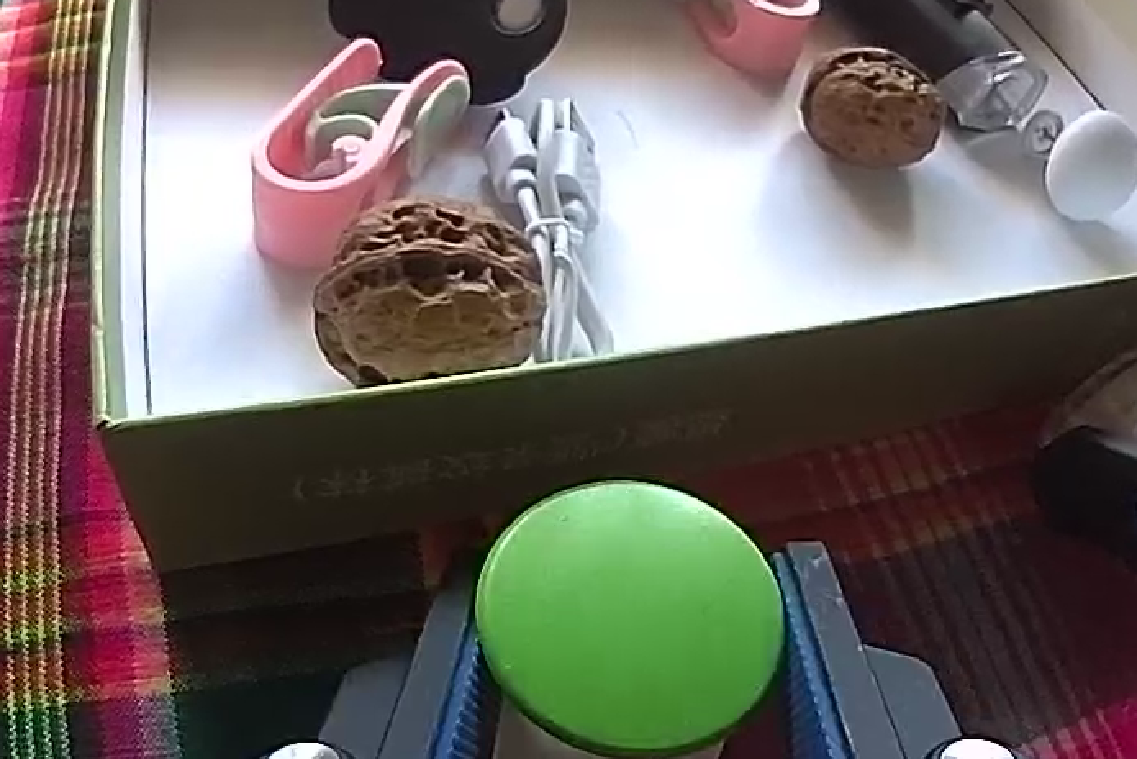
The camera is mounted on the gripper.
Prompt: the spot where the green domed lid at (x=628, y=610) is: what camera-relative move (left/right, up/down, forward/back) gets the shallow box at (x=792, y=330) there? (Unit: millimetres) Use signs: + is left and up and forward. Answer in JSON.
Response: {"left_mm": 20, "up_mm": -29, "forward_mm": -23}

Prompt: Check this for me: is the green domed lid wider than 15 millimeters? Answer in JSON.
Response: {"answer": true}

